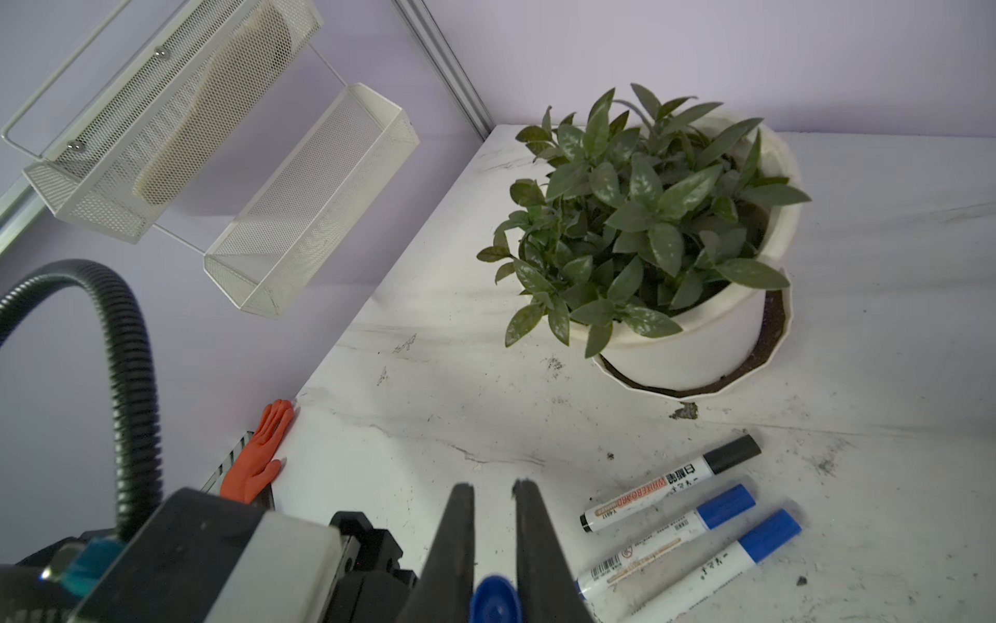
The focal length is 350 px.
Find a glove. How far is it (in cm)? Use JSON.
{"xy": [253, 470], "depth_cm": 56.0}
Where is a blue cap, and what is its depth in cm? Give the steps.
Location: (779, 526)
Edge pixels: (747, 552), (793, 518)
Apparent size = sqrt((793 - 747)^2 + (552 - 518)^2) = 57 px
Actual size: about 3.4 cm
Distance = focal length * actual size / apparent size = 350 * 3.4 / 57 = 20.9 cm
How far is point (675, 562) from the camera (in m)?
0.24
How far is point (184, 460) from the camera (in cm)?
60.4
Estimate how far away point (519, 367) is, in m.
0.39
